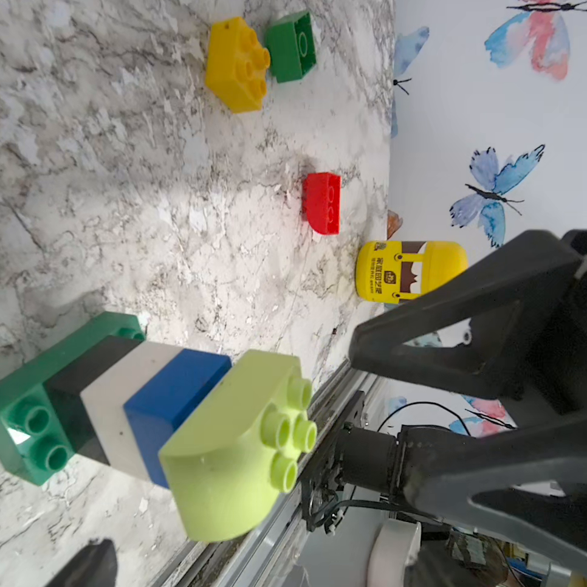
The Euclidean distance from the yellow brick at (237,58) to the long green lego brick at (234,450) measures 20 centimetres.
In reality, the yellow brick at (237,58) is 4 centimetres wide.
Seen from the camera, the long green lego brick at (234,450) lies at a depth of 10 centimetres.
